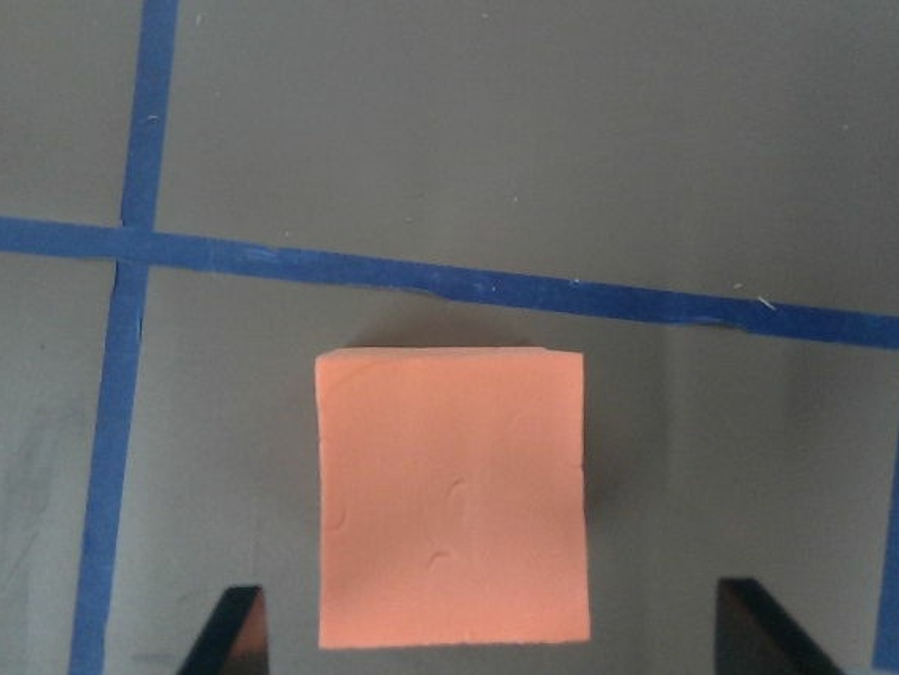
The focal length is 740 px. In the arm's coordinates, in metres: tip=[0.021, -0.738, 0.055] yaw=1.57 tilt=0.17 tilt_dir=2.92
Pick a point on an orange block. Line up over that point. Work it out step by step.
Orange block: at (451, 446)
Spot straight below the gripper: (486, 600)
Gap right in the picture: about -0.007 m
Gap up in the picture: about 0.034 m
Picture right, in the arm's axes = (cos(yaw), sin(yaw)) = (cos(1.57), sin(1.57)) = (0.001, 1.000)
Picture up, in the arm's axes = (-sin(yaw), cos(yaw)) = (-1.000, 0.001)
Move = gap right * picture right + gap up * picture up = -0.007 * (0.001, 1.000) + 0.034 * (-1.000, 0.001) = (-0.034, -0.007) m
Goal = tip + move = (0.021, -0.738) + (-0.034, -0.007) = (-0.013, -0.745) m
Length of the move = sqrt((-0.034)^2 + (-0.007)^2) = 0.035 m
Lined up already (within 0.02 m)? 0.035 >= 0.02, so no
